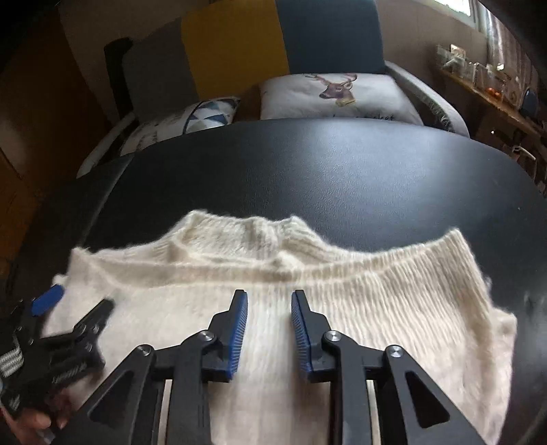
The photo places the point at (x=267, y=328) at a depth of 12.2 centimeters.
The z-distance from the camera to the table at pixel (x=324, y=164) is 24.7 centimeters.
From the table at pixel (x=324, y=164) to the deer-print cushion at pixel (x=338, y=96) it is 44.3 centimeters.
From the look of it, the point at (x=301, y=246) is 15.5 centimeters from the camera.
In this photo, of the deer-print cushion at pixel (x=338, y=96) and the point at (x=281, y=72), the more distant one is the point at (x=281, y=72).
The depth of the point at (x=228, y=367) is 6.5 centimeters.
